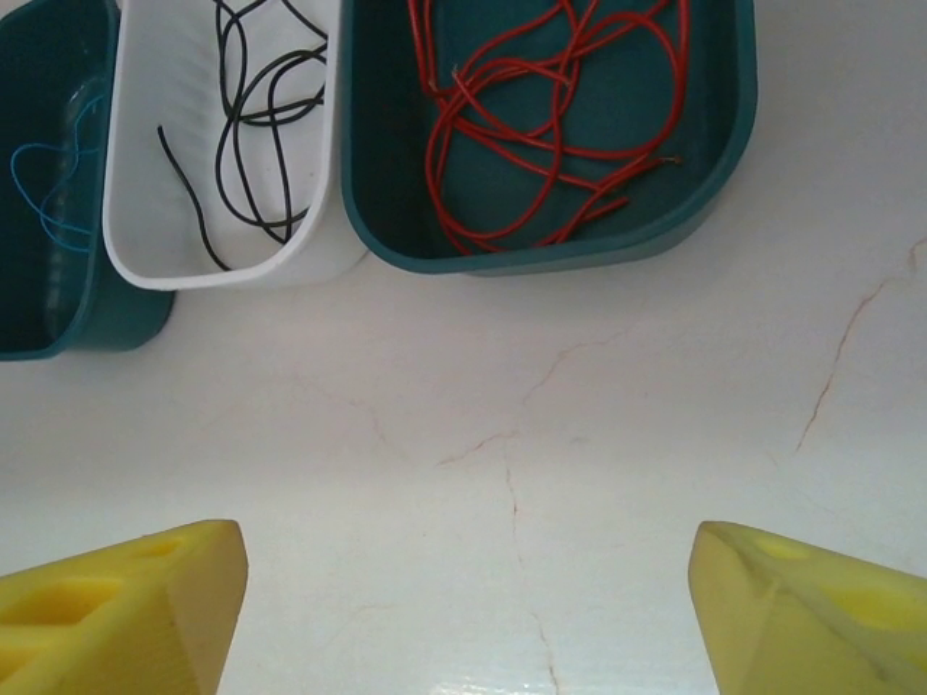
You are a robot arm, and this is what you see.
| pre-approach end effector alignment for the dark teal tray at (387, 115) | 4 cm left and 5 cm up |
| the dark teal tray at (387, 115) offset from the gripper tips along pointing direction | 23 cm |
